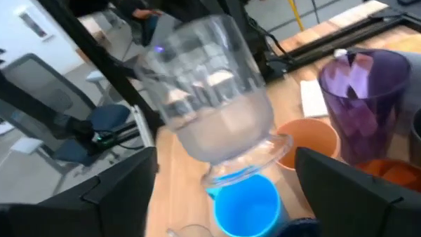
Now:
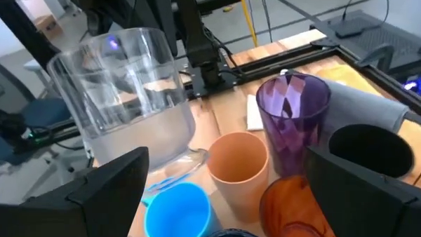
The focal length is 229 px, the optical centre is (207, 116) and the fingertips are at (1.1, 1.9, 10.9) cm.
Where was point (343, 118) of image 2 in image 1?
out of view
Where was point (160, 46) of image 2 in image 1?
[232, 31]
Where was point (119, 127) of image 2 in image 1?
[204, 114]
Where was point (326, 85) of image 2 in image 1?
[403, 57]
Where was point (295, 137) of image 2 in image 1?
[368, 119]
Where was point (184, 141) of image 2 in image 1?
[266, 126]
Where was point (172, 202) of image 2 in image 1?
[239, 193]
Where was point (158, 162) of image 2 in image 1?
[241, 149]
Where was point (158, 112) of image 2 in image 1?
[241, 96]
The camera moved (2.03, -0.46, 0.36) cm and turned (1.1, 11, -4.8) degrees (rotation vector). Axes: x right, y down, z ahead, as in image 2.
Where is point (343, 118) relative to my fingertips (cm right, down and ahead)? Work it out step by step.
In image 1: out of view, so can't triangulate
Depth ≈ 29.4 cm
Right of the camera = (x - centre x) · depth / focal length = (343 - 207) · 29.4 / 229 = 17.5 cm
Down from the camera = (y - centre y) · depth / focal length = (118 - 116) · 29.4 / 229 = 0.3 cm
From the fingertips = (right, down, depth) - fingertips = (17.5, 0.3, 29.4) - (1.1, 1.9, 10.9) = (16.4, -1.6, 18.5) cm
Between the fingers? no
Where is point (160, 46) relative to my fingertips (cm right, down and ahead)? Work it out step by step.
In image 1: (232, 31)
Lens distortion: small
Corrected for the turn = (232, 31) rotated by (-1.1, -11, 4.8) degrees = (195, 37)
Disparity in x = 195 - 160 = 35 px
Pixels from centre = 195 - 207 = -12 px
Depth = (focal length · move right - pixels from centre · move ahead) / disparity = (229 · 2.03 - (-12) · 0.36) / 35 = (464.87 - (-4.32)) / 35 = 469.19 / 35 = 13.4 cm
Right of the camera = (x - centre x) · depth / focal length = (160 - 207) · 13.4 / 229 = -2.8 cm
Down from the camera = (y - centre y) · depth / focal length = (46 - 116) · 13.4 / 229 = -4.1 cm
From the fingertips = (right, down, depth) - fingertips = (-2.8, -4.1, 13.4) - (1.1, 1.9, 10.9) = (-3.9, -6.0, 2.5) cm
Between the fingers? no
